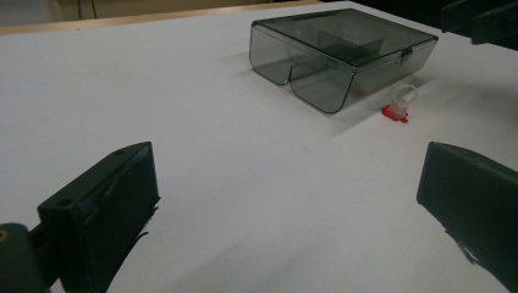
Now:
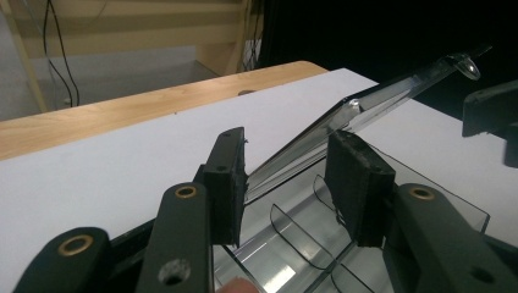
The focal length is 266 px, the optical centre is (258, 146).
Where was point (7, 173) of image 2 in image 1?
[114, 31]
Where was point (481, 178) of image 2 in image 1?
[451, 55]
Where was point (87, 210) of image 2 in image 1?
[168, 46]
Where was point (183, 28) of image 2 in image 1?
out of view
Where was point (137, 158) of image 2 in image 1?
[193, 30]
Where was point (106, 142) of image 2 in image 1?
[170, 23]
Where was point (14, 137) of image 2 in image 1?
[104, 26]
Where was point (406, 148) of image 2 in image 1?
hidden
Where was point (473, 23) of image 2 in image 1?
out of view
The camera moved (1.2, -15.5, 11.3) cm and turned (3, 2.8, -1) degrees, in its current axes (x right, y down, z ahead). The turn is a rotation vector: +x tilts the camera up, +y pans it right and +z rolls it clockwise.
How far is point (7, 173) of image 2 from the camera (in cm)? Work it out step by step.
Match in image 1: (114, 31)
Lens distortion: small
Without the rotation = (114, 31) rotated by (-3, -2.8, 1) degrees = (102, 42)
Parallax in y = 42 − 173 = -131 px
Pixels from centre = 42 − 146 = -104 px
Depth = (focal length × move down − pixels from centre × move ahead) ÷ parallax = (266 × (-15.5) − (-104) × 11.3) ÷ (-131) = (-4123 − (-1175.2)) ÷ (-131) = -2947.8 ÷ (-131) = 22.5 cm
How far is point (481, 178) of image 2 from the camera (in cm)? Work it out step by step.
Match in image 1: (451, 55)
Lens distortion: small
Without the rotation = (451, 55) rotated by (-3, -2.8, 1) degrees = (430, 76)
Parallax in y = 76 − 178 = -102 px
Pixels from centre = 76 − 146 = -70 px
Depth = (focal length × move down − pixels from centre × move ahead) ÷ parallax = (266 × (-15.5) − (-70) × 11.3) ÷ (-102) = (-4123 − (-791)) ÷ (-102) = -3332 ÷ (-102) = 32.7 cm
